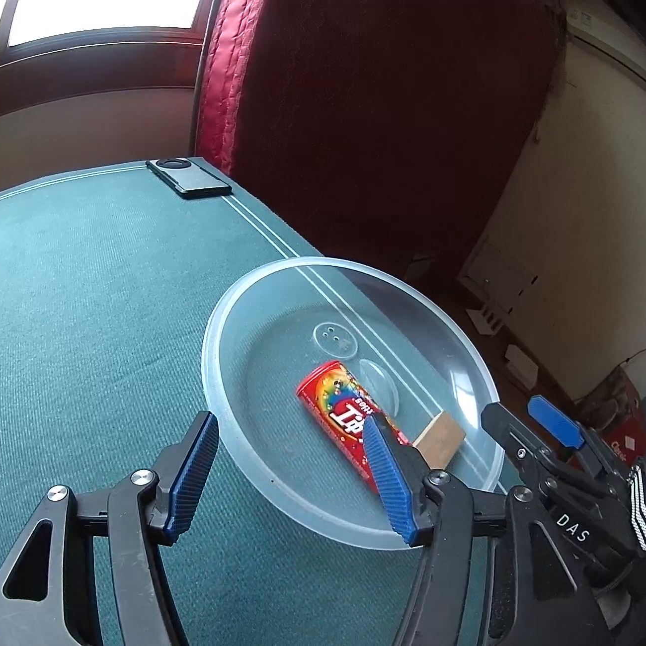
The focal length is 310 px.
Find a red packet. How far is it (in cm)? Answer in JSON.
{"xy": [330, 391], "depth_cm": 17.5}
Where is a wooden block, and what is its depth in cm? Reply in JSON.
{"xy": [441, 438], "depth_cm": 18.9}
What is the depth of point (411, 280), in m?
1.229
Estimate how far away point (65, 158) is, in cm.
41.4
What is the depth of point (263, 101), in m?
0.372
